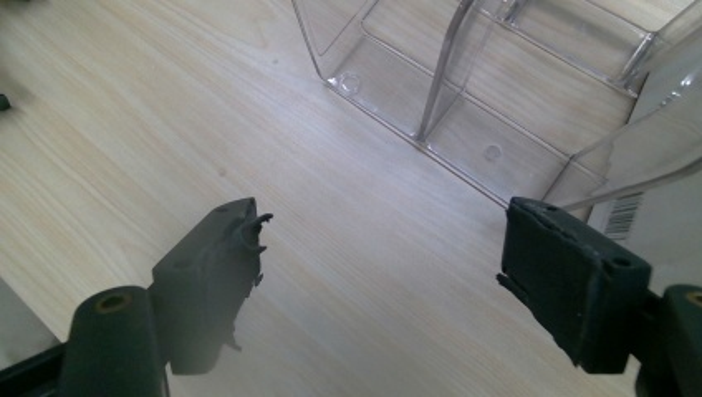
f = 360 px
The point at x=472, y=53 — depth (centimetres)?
23.3 cm

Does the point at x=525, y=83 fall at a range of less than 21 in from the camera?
Yes

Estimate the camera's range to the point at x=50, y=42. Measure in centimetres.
27.7 cm

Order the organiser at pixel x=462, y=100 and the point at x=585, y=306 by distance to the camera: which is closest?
The point at x=585, y=306

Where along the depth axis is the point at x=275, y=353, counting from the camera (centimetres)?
21.6 cm

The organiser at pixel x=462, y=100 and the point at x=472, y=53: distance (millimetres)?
33 mm

